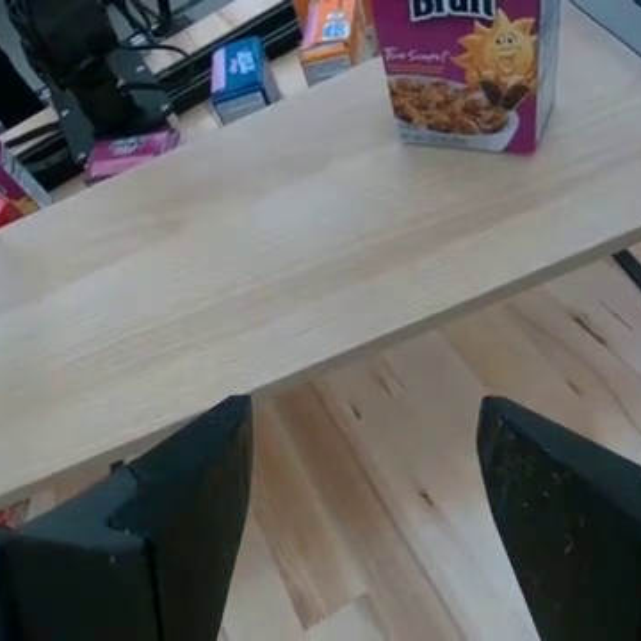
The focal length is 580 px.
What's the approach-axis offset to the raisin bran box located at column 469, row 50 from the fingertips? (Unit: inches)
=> About 7.4 inches
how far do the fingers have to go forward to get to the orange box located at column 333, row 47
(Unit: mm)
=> About 390 millimeters
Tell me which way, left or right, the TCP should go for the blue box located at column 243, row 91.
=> Left
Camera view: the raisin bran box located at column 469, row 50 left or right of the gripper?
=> Right
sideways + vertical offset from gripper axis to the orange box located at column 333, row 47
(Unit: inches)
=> 0.1 inches to the right, 3.9 inches up
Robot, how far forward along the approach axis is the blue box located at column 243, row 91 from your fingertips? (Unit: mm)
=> About 383 millimeters
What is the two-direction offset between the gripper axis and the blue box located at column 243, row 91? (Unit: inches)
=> 2.6 inches to the left, 2.7 inches up
